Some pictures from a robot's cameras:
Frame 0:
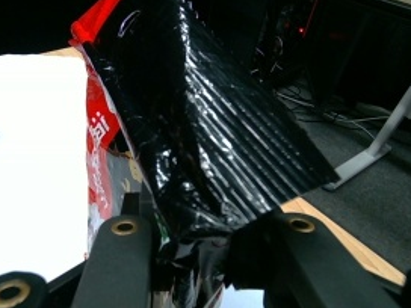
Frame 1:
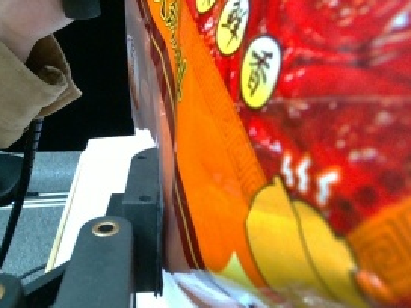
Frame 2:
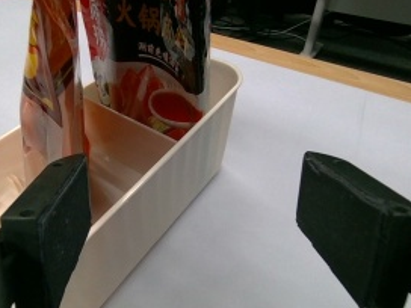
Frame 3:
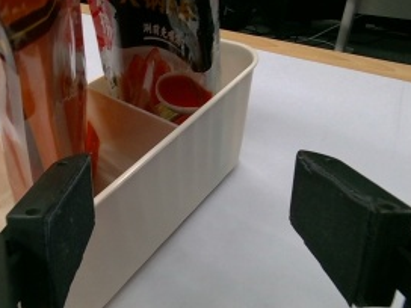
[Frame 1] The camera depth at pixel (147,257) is ninety-two millimetres.
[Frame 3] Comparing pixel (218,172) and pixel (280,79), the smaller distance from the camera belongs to pixel (218,172).
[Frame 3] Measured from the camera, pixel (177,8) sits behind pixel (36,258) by one hundred twelve millimetres.
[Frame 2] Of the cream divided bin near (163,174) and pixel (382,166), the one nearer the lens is the cream divided bin near (163,174).
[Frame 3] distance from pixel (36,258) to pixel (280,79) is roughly three hundred forty millimetres
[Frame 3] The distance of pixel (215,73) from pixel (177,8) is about forty millimetres.
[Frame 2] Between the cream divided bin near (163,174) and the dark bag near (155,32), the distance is ninety-four millimetres.
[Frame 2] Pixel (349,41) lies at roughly one thousand eight hundred ninety-two millimetres from the camera.
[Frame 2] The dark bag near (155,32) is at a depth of two hundred nine millimetres.
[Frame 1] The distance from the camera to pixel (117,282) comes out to sixty-one millimetres.
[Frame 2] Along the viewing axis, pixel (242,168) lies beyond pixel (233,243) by fifty-three millimetres.
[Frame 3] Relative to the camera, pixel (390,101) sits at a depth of three hundred twenty-nine millimetres.
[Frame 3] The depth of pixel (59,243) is sixty-seven millimetres.
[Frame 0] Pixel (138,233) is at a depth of sixty-nine millimetres.
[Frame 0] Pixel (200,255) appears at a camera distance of seventy-three millimetres.
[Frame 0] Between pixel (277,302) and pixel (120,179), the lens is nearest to pixel (277,302).
